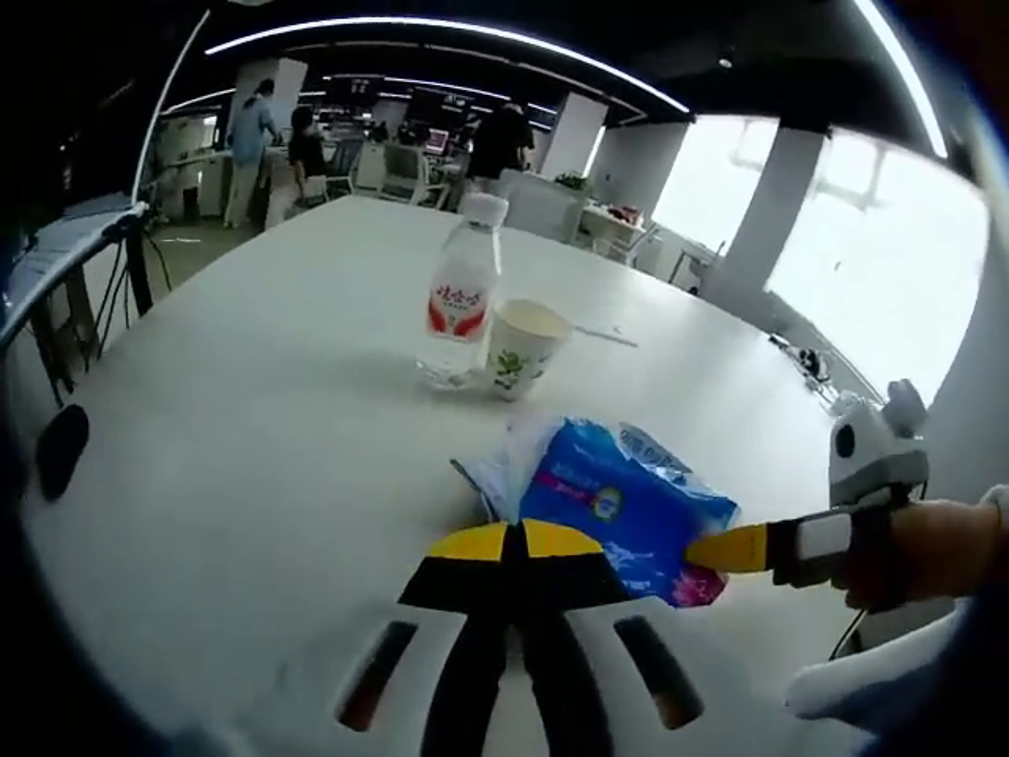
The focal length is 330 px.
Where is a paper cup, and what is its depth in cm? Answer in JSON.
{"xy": [524, 346], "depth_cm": 28.7}
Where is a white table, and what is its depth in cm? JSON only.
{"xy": [268, 442], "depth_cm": 20.1}
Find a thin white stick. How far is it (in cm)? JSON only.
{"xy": [607, 336], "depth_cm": 52.7}
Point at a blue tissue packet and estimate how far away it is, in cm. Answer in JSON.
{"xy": [623, 500], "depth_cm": 15.7}
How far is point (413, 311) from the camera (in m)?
0.409
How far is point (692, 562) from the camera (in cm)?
14.6
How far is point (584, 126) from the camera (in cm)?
443.1
